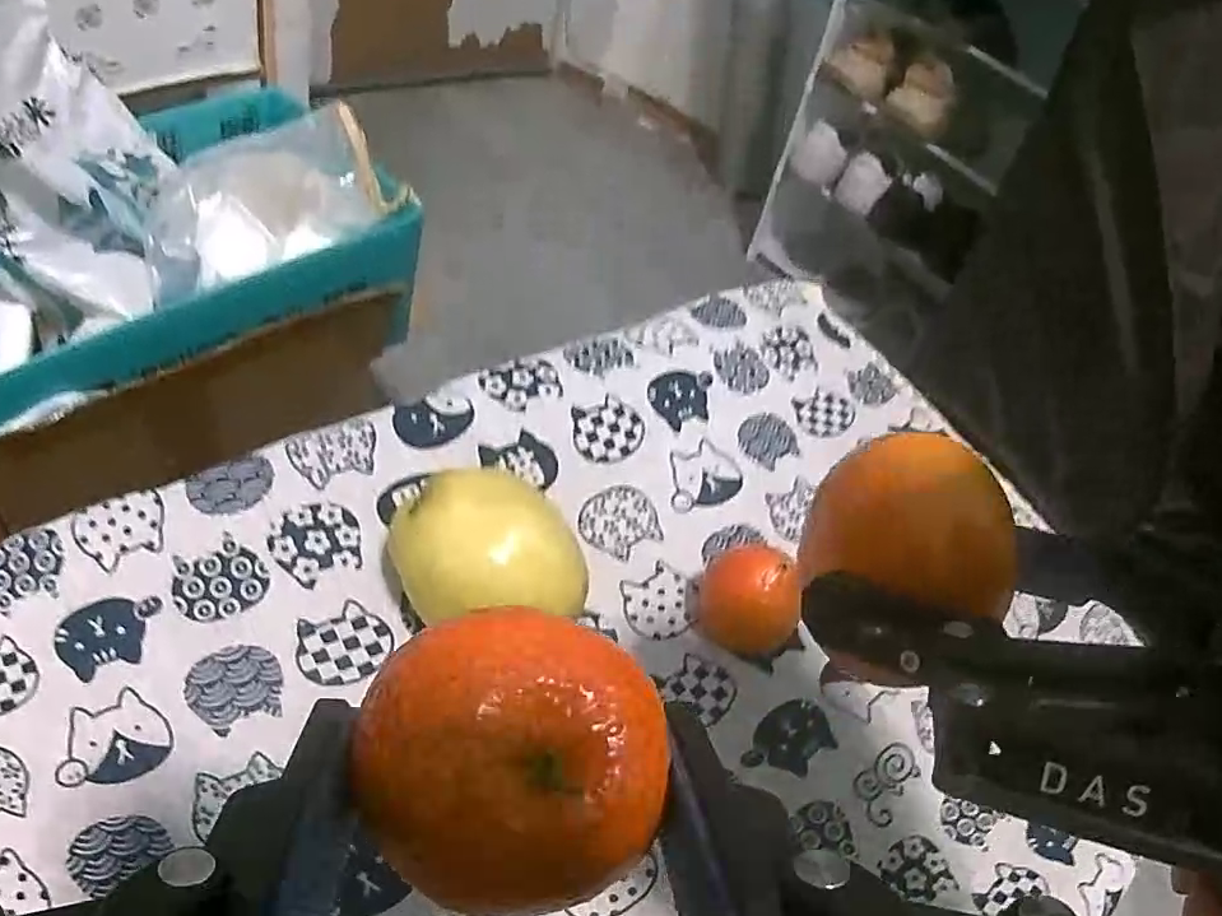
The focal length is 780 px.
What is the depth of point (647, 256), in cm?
124.2
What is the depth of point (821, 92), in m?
1.01
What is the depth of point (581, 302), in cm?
112.5
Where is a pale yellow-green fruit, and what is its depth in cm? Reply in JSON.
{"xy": [478, 539], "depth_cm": 29.0}
